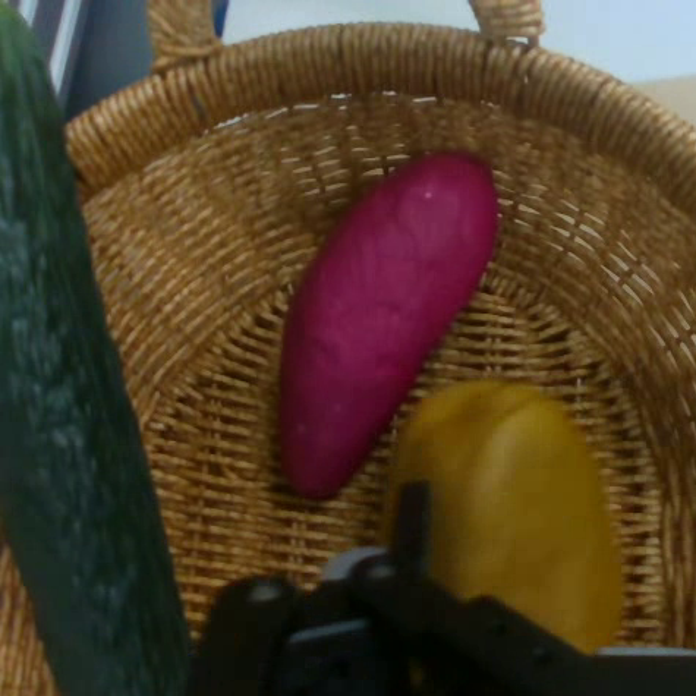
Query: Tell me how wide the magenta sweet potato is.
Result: 1.7 inches
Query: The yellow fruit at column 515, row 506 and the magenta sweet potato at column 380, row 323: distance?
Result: 2.6 inches
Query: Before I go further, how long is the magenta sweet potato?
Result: 4.1 inches
